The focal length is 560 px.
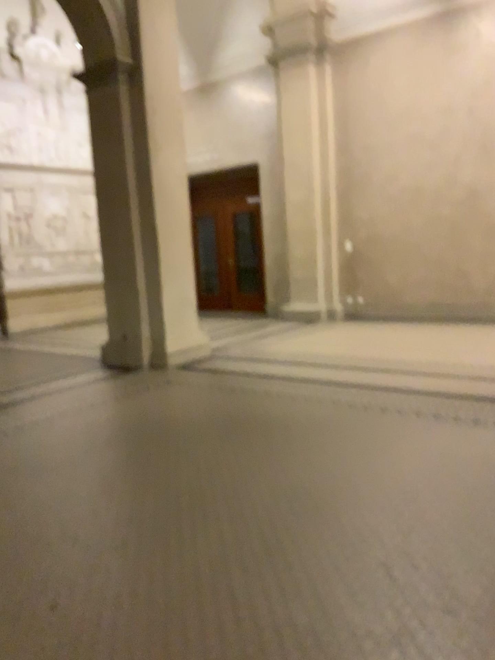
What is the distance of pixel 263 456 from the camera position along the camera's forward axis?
3.15 metres

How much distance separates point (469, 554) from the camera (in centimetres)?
207

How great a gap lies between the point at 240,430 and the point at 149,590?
1.72m

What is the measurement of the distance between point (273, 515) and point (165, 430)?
1.44 metres

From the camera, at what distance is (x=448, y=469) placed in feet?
9.23

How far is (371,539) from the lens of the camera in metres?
2.20

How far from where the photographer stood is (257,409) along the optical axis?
4055 millimetres

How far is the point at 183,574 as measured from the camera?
6.65 feet

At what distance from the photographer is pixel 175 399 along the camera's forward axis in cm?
447

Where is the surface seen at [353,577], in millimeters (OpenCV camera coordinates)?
(372, 888, 1950)

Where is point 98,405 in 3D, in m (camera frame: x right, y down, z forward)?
(-1.19, 0.66, 4.47)

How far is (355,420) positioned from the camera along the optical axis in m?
3.68

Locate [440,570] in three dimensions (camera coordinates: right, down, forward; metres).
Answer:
(0.69, 0.87, 1.97)

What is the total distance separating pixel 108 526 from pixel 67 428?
1.63m

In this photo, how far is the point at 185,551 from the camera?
2.18 metres

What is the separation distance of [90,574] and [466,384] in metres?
3.21

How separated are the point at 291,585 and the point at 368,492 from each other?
2.65 feet
